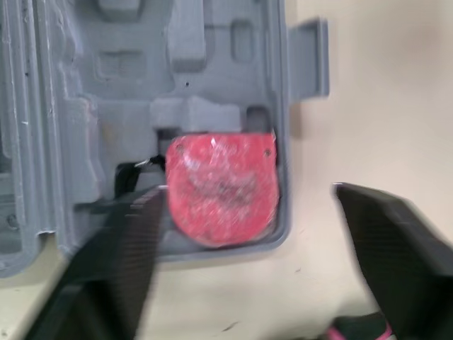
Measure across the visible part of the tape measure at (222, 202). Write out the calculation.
True size ≈ 5.8 cm
Opposite edges: (219, 133), (225, 245)
Size in the image = √((225 - 219)² + (245 - 133)²) = 112 px
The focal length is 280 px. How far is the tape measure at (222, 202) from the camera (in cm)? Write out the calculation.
Distance from the camera = focal length × true size / size in the image = 280 × 5.8 / 112 = 14.5 cm
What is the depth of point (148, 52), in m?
0.147
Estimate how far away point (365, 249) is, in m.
0.080
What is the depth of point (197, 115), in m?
0.145
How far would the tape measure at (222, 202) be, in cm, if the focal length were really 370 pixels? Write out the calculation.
Distance from the camera = focal length × true size / size in the image = 370 × 5.8 / 112 = 19.2 cm
